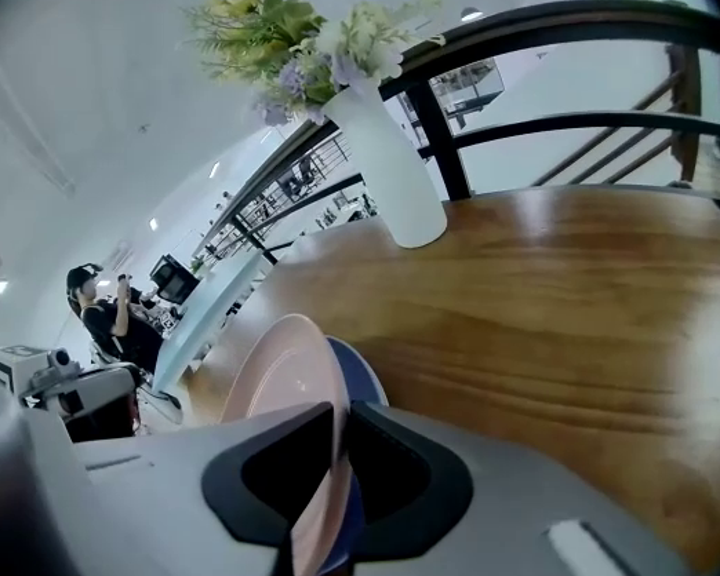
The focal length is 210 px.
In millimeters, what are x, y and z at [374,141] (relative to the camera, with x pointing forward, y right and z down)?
(235, 20, -186)

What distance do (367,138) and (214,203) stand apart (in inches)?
205.97

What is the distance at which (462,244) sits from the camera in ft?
0.909

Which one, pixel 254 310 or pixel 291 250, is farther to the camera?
pixel 291 250

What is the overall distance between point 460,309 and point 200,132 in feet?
16.083

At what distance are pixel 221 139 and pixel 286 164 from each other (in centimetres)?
429.6

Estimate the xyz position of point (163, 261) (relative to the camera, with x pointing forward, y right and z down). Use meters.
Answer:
(1.793, -2.223, -0.340)

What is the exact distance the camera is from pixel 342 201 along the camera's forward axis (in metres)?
5.371

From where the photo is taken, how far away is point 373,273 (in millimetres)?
339

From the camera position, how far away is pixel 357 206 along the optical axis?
5.521 meters

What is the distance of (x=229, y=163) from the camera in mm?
3912

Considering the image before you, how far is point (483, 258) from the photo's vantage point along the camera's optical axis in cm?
24.2

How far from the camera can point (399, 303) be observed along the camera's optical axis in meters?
0.266

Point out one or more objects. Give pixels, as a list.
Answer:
- blue plate [363, 369]
- pink plate [284, 369]

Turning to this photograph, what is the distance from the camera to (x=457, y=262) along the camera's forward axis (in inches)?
10.28

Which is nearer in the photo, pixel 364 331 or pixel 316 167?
pixel 364 331

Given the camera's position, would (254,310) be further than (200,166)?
No

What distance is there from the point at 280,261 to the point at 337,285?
14.32 inches
